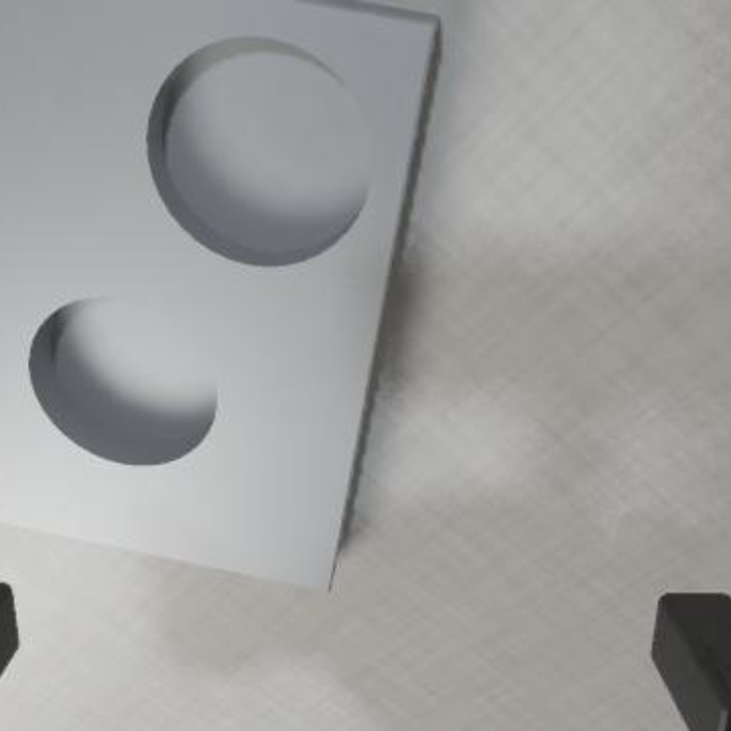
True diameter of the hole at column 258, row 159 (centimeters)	3.7
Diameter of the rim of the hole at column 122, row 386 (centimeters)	3.7
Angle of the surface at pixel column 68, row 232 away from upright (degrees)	90
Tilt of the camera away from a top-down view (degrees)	29
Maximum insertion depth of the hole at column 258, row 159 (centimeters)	0.7
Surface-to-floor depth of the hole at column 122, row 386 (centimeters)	0.9
